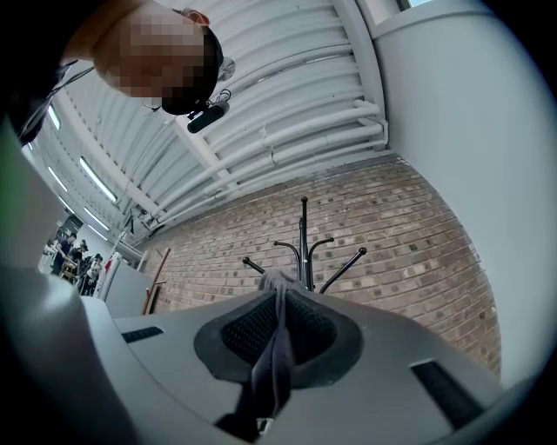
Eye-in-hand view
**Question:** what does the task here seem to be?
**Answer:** maybe handling a dark piece of fabric, but it's hard to tell

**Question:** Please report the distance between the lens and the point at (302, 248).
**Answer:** Approximately 45.1 cm.

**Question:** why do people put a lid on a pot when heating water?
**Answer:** it keeps the heat in so the water boils faster.

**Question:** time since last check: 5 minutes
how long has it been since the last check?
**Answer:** 5 minutes

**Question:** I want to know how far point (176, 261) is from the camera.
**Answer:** Roughly 127.7 cm.

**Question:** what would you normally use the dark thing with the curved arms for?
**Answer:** hanging up coats and hats

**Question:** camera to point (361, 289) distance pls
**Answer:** Looks like 50.7 cm.

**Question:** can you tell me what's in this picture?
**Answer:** a wide-angle view looking up past a grey surface at a dark rack with curved arms, a brick wall, a white ribbed ceiling and a person leaning in at the top left.

